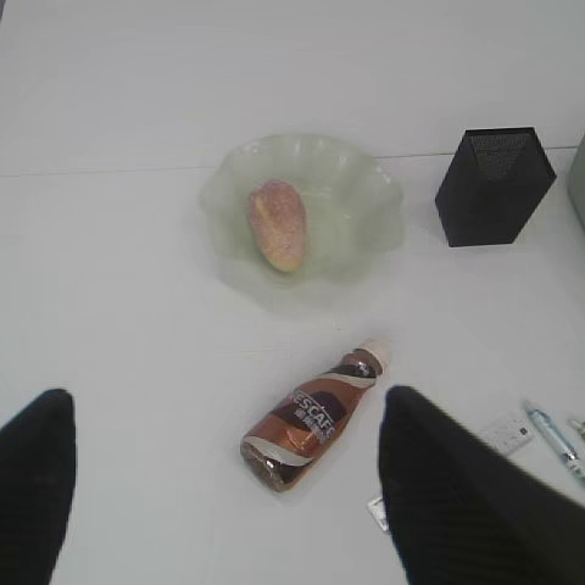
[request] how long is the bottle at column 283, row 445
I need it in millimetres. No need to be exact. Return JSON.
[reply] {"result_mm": 168}
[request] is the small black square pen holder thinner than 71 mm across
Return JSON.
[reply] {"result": false}
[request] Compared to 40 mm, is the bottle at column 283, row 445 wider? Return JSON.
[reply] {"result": true}
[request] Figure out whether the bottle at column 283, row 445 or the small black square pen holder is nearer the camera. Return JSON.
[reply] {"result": "bottle"}
